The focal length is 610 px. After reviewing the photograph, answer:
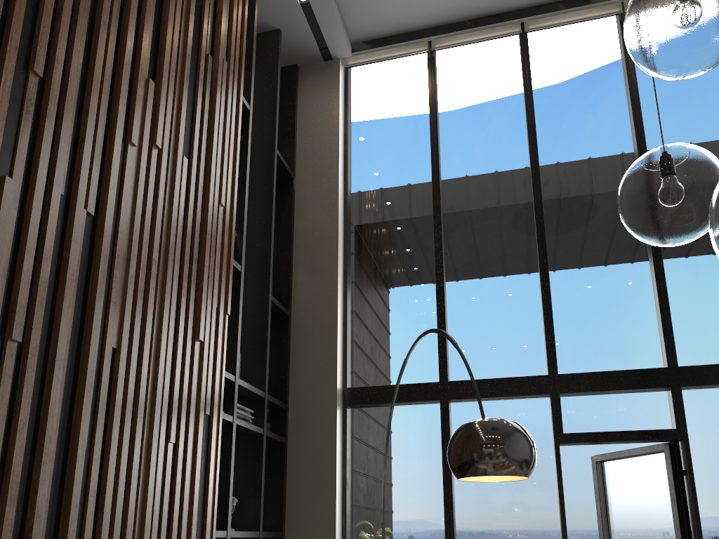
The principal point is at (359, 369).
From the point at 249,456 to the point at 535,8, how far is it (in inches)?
186

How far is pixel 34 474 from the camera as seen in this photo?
7.25ft

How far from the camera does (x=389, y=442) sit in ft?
16.7

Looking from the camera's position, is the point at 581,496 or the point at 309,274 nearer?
the point at 309,274

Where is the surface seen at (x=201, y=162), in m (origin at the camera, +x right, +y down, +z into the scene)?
(-0.92, -1.21, 3.58)

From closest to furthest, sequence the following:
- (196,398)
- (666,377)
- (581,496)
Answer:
(196,398)
(666,377)
(581,496)

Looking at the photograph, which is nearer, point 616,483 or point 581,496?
point 616,483

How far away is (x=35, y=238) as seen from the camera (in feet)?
7.42

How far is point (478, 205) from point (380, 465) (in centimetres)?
244

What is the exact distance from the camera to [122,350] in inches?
107

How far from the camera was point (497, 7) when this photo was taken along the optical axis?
5.60m

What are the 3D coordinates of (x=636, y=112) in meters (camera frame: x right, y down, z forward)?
(2.33, -2.17, 5.18)

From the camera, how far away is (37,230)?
227cm

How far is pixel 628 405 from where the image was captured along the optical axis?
4.70 metres

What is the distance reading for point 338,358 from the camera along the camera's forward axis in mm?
5141

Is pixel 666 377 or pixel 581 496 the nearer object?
pixel 666 377

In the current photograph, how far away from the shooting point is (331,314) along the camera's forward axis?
524 centimetres

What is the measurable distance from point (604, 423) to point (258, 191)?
3364mm

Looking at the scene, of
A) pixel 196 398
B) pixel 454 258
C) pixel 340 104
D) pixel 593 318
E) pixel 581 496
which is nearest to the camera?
pixel 196 398

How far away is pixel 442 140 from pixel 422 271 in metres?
1.31

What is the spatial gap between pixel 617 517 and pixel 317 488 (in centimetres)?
245

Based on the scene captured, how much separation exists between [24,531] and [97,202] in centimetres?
139

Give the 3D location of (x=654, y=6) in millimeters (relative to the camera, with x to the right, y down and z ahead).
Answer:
(575, -709, 1200)
